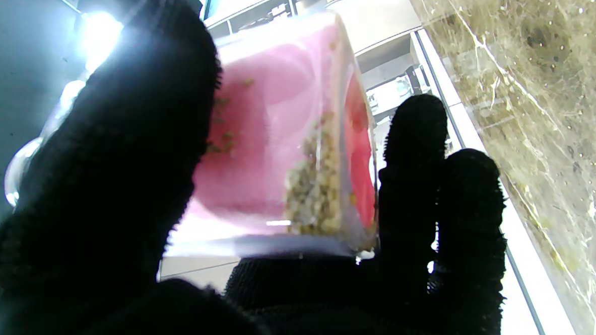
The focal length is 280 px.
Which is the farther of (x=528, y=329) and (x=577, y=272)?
(x=528, y=329)

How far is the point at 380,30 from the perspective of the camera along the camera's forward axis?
844mm

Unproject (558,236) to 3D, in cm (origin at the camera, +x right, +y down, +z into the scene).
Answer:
(32.6, 8.6, 32.7)

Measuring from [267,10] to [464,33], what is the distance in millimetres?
821

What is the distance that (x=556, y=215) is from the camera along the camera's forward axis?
31.8 cm

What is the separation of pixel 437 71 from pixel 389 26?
25.2 centimetres

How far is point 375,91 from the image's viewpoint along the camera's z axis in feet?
2.579

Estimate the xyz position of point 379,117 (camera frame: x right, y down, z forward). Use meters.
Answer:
(0.214, -0.130, 0.726)

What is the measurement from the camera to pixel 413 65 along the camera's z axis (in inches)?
30.96

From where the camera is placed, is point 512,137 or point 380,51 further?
point 380,51

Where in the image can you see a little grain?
[315,193]

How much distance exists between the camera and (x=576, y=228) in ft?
0.937

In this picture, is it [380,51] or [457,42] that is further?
[380,51]

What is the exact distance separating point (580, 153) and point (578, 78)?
72 millimetres

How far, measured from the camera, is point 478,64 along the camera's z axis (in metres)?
0.400

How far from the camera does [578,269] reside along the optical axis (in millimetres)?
303

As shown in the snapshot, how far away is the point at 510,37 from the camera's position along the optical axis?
29.5 centimetres

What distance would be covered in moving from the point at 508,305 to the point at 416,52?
25.75 inches
